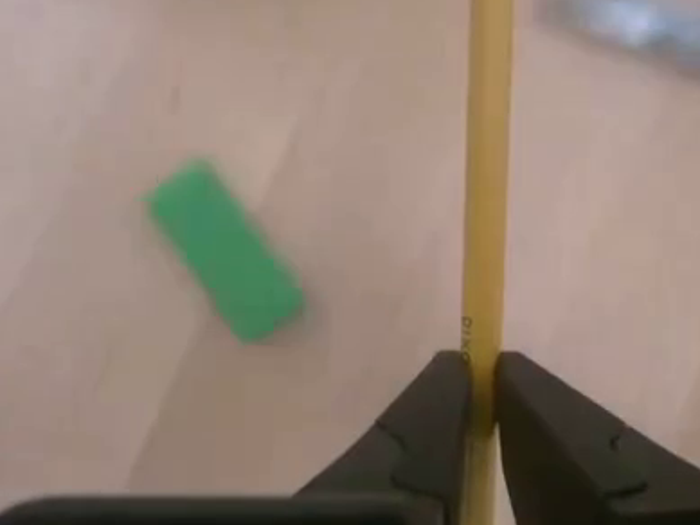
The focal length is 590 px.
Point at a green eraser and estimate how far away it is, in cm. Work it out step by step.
Pixel: (224, 252)
Opposite edges: (167, 177), (282, 327)
Size in the image = √((282 − 167)² + (327 − 177)²) = 189 px
Physical size ≈ 5.2 cm
Distance from the camera = focal length × physical size ÷ size in the image = 590 × 5.2 ÷ 189 = 16.2 cm
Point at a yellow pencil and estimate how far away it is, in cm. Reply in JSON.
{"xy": [486, 169], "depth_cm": 10.3}
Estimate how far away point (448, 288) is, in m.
0.170
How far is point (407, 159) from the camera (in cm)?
16.9
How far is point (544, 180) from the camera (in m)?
0.174
